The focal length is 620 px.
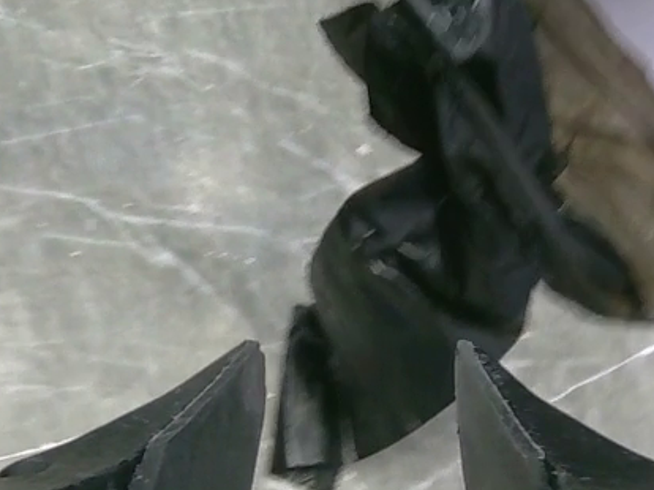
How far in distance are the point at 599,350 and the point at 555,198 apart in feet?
1.114

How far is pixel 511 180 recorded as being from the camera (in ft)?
0.742

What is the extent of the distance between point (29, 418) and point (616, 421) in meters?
0.448

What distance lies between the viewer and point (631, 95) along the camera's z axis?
0.797 ft

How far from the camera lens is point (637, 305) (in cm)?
24.6

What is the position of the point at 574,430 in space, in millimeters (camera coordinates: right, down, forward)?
(37, 27, 88)

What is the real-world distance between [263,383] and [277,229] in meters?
0.339

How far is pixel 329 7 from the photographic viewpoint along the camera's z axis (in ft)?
1.822

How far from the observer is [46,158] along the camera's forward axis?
46.2cm

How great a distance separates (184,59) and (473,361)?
1.446ft

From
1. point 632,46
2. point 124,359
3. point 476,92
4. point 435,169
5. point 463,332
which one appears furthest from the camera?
point 632,46

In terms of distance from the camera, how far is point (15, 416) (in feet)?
1.337

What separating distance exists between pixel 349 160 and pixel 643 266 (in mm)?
304

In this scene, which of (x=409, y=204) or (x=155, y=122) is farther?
(x=155, y=122)

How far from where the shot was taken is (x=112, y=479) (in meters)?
0.072

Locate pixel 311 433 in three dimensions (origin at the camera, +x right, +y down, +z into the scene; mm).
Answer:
(-10, 136, 442)

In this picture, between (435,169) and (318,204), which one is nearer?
(435,169)

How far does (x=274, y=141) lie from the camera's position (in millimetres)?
505

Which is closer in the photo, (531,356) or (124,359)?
(124,359)

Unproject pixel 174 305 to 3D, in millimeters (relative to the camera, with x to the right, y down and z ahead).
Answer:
(-107, 44, 450)

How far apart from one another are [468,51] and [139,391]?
1.069ft

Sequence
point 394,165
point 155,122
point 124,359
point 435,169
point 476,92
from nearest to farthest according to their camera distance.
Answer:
point 476,92 < point 435,169 < point 124,359 < point 155,122 < point 394,165

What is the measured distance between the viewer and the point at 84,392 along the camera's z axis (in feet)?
1.379
